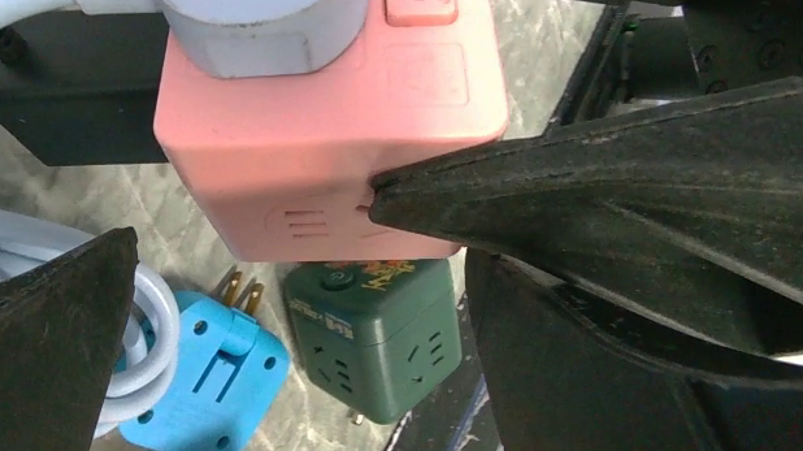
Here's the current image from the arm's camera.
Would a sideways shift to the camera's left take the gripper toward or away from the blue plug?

toward

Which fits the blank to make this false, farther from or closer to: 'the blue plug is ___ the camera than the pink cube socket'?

closer to

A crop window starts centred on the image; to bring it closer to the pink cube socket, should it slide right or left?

left

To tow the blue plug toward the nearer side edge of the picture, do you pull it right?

no

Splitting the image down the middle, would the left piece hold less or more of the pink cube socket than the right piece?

more

